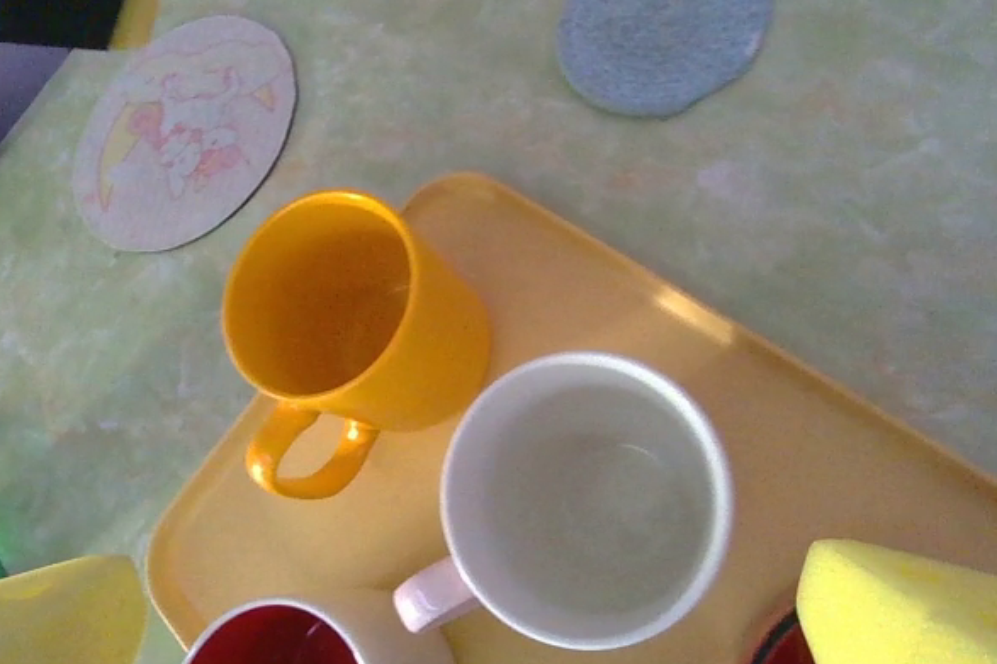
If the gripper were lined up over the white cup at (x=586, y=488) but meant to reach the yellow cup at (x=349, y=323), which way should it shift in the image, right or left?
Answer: left
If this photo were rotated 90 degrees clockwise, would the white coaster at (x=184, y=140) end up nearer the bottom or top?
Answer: top
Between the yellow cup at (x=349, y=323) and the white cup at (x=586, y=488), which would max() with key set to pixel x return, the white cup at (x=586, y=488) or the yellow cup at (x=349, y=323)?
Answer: the white cup
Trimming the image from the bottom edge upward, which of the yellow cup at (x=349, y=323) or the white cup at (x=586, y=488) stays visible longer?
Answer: the yellow cup
